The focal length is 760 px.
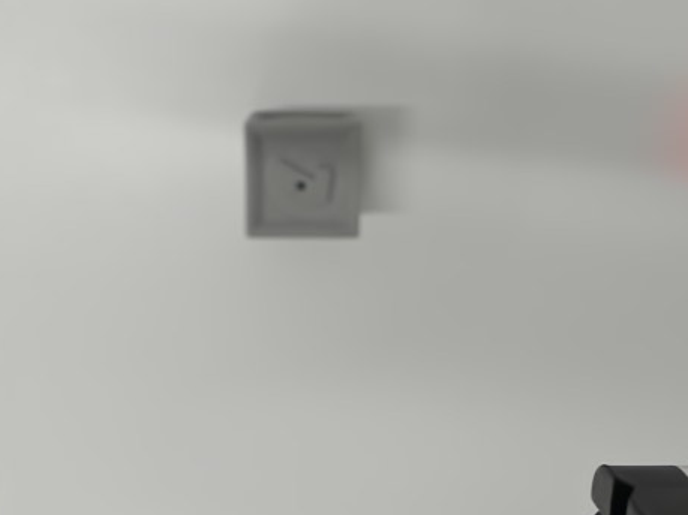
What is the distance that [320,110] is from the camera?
15.73 inches

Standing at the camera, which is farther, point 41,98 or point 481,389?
point 481,389

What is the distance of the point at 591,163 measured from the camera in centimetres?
41.2

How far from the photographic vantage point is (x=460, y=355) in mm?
437

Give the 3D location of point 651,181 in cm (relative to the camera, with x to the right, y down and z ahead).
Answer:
(16.2, -4.0, 41.6)

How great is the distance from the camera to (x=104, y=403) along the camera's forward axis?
436 millimetres

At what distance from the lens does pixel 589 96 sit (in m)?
0.403

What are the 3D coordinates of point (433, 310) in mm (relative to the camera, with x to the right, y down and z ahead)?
(51, 30, 429)

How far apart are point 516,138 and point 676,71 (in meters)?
0.085

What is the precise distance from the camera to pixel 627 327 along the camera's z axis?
0.436 meters

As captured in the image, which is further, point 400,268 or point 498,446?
point 498,446

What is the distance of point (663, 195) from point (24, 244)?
346 mm

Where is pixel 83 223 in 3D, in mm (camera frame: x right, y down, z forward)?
(-142, -18, 409)

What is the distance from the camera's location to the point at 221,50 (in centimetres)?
39.0

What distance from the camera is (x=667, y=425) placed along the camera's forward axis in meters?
0.453

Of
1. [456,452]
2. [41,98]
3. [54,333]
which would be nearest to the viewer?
[41,98]

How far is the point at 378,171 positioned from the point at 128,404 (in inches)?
7.80

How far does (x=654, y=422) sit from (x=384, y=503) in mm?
165

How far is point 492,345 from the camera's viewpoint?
43.6 cm

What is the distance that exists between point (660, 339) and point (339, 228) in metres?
0.204

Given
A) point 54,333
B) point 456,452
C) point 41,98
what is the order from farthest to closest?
1. point 456,452
2. point 54,333
3. point 41,98

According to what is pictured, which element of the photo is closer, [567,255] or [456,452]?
[567,255]

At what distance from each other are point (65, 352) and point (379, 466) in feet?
0.643
